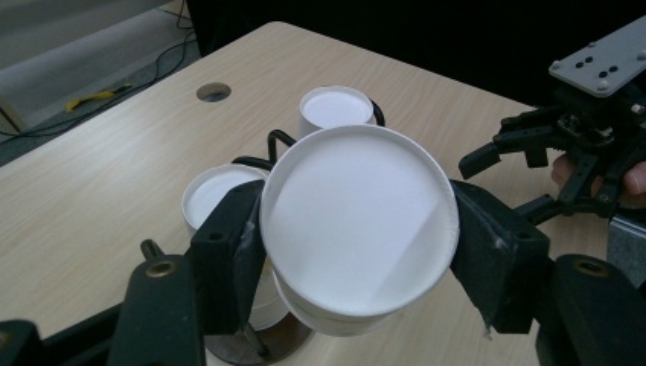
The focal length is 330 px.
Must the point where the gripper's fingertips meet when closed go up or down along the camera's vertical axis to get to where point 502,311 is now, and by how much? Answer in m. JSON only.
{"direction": "down", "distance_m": 0.021}

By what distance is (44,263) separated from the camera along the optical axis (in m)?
0.300

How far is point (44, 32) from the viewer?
1279mm

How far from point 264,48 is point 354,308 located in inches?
22.51

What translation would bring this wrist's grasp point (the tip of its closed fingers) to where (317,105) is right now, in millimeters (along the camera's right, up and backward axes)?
(-14, 65, -132)

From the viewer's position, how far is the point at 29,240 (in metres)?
0.314

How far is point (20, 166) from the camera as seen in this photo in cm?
37.5

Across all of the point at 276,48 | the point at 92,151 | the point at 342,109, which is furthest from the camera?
the point at 276,48

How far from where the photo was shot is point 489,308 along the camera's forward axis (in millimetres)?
76

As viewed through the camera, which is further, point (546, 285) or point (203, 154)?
point (203, 154)

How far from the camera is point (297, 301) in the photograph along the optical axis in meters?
0.088

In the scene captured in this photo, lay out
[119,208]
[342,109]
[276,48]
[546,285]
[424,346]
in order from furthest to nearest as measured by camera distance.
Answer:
[276,48] → [119,208] → [424,346] → [342,109] → [546,285]

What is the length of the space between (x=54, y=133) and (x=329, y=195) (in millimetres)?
1692

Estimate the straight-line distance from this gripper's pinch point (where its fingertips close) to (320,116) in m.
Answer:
0.135

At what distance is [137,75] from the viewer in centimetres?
164.9

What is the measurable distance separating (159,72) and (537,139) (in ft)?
5.916

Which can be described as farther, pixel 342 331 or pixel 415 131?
pixel 415 131

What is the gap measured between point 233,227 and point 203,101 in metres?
0.440

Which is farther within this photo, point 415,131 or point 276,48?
point 276,48

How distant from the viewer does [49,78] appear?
1.422 m

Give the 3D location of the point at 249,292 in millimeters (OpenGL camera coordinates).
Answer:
(-18, -26, -80)

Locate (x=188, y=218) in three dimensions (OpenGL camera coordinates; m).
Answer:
(-0.079, -0.021, -0.192)

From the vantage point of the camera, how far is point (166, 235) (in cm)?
32.4

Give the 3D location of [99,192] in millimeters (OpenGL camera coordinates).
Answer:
(-242, -10, -355)

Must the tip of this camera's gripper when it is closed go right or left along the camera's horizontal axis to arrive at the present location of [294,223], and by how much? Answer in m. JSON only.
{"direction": "left", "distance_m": 0.017}

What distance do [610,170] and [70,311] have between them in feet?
1.445

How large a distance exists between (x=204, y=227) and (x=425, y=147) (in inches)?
15.31
